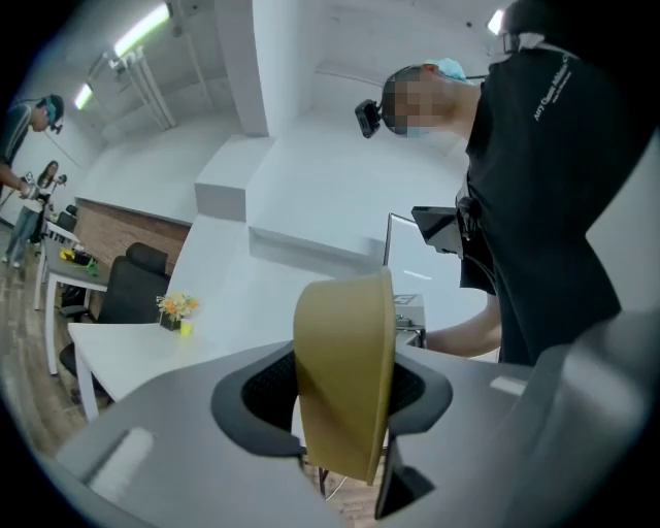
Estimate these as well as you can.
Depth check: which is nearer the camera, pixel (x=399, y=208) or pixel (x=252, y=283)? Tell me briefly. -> Closer: pixel (x=252, y=283)
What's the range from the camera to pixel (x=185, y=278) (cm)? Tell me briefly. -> Somewhere near 74.1 cm.
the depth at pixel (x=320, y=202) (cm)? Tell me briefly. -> Roughly 102.3 cm.
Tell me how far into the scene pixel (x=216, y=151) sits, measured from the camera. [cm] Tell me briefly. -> 112.3 cm or so.
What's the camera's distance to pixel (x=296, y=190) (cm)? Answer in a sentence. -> It's about 103.2 cm away.
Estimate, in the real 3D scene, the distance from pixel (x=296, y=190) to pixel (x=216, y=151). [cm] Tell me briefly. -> Straight line: 105.2 cm.
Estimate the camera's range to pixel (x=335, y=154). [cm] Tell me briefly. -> Maybe 116.3 cm.
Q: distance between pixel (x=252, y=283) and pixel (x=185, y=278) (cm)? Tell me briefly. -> approx 42.4 cm
